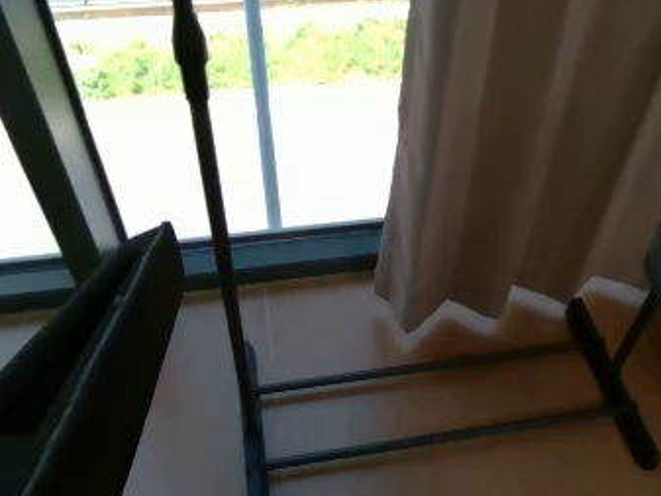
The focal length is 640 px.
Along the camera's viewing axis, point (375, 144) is 140 cm out.
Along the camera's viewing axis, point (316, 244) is 152 cm out.
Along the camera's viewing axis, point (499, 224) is 121 cm out.
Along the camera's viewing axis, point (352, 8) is 116 cm out.
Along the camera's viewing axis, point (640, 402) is 129 cm out.
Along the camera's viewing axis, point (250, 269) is 148 cm out.
